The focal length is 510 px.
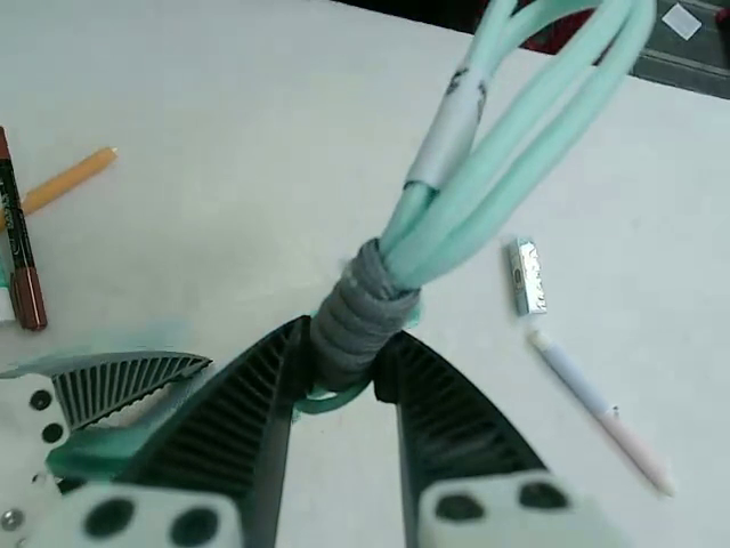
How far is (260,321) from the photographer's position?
14.48 inches

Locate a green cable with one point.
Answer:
[502,137]

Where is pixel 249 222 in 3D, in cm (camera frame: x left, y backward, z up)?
(9.8, -39.2, 4.0)

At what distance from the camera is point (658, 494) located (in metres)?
0.368

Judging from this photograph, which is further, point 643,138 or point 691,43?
point 691,43

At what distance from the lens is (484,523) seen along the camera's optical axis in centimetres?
7.4

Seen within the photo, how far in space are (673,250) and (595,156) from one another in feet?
0.340

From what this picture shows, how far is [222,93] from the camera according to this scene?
427 mm

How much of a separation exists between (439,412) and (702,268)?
42.8cm

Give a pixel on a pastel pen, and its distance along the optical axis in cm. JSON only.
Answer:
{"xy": [599, 404], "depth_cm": 38.2}

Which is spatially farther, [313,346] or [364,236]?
[364,236]

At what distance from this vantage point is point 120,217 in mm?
379

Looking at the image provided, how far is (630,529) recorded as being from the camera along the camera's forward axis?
1.175ft

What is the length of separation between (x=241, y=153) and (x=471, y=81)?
32.5cm

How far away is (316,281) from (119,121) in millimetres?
202

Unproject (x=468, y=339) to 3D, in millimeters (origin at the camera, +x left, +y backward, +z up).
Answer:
(-68, -386, -49)

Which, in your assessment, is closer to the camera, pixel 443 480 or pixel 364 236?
pixel 443 480

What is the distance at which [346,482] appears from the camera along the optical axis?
341mm

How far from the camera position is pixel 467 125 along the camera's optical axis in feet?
0.382

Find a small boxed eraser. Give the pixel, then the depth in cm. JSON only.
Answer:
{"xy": [525, 275], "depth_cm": 40.1}
